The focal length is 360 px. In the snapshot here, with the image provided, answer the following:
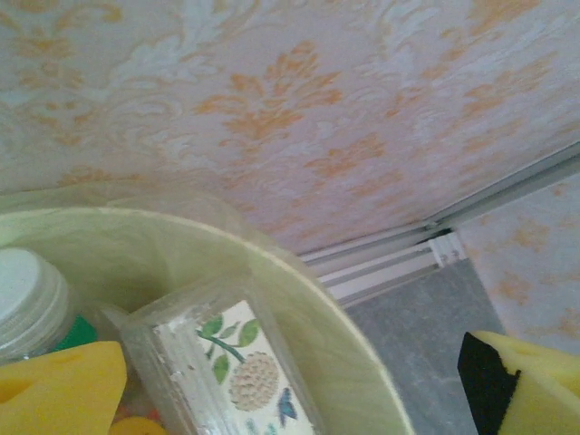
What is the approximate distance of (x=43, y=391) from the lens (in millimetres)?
67

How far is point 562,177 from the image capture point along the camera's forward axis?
1.534 feet

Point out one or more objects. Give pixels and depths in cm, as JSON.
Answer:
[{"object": "white-capped bottle", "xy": [26, 299], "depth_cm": 13.0}, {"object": "flower label", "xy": [237, 362], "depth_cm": 14.6}]

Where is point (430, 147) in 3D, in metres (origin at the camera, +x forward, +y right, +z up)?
(0.252, 0.103, 0.051)

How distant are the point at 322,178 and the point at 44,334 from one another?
0.172 meters

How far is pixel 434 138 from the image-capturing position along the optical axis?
23.7 cm

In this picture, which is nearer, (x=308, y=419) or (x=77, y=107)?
(x=77, y=107)

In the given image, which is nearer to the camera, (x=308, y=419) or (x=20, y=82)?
(x=20, y=82)

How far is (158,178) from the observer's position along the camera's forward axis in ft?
0.526

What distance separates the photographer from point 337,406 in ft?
0.637

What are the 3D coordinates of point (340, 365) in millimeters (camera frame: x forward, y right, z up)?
(180, 28, -75)

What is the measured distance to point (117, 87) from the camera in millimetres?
100

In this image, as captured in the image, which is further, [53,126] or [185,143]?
[185,143]

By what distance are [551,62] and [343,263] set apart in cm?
39.5

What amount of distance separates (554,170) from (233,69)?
0.510m

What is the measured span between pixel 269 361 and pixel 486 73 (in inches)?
6.61

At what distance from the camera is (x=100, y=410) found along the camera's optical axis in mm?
84

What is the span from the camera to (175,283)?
0.203 m
